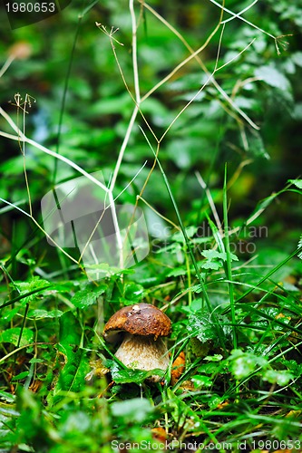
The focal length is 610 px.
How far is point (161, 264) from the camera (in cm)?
86.4
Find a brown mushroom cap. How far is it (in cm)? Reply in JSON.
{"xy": [139, 322], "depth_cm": 69.6}
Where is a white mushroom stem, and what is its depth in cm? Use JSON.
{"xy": [143, 353], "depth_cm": 70.8}
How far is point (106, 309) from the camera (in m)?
0.791
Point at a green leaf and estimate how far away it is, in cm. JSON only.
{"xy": [132, 375], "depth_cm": 67.6}
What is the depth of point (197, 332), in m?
0.688
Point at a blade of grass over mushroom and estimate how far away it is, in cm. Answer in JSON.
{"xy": [187, 242], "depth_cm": 71.1}
